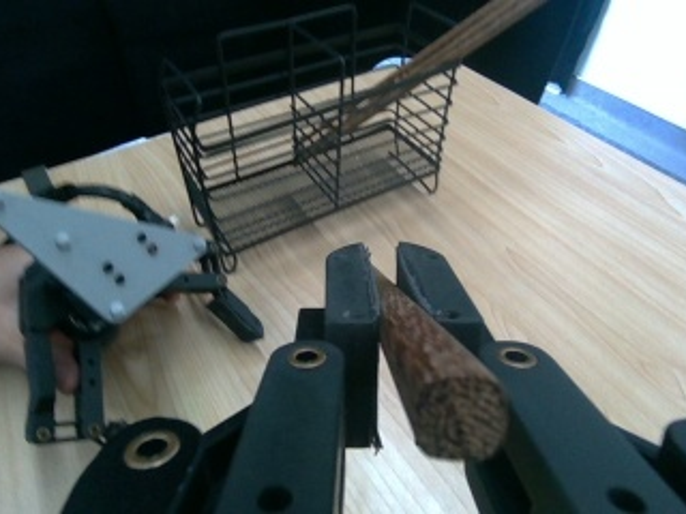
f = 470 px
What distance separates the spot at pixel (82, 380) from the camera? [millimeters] 237 millimeters
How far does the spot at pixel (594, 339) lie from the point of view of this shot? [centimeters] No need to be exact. 32 centimeters
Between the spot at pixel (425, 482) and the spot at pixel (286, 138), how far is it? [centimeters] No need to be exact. 36 centimeters
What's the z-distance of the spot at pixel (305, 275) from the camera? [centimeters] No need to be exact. 36 centimeters
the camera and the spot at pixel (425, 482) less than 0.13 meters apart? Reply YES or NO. NO
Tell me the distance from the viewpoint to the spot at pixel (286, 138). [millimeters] 494 millimeters
